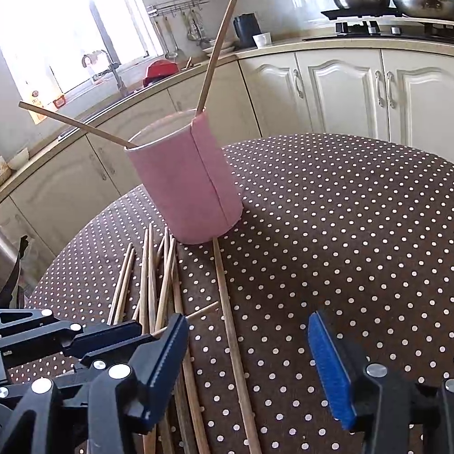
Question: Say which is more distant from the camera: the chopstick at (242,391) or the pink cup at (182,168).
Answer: pink cup

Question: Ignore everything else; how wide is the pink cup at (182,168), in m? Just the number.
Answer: 0.075

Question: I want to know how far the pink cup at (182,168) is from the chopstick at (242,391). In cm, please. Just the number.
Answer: 17.0

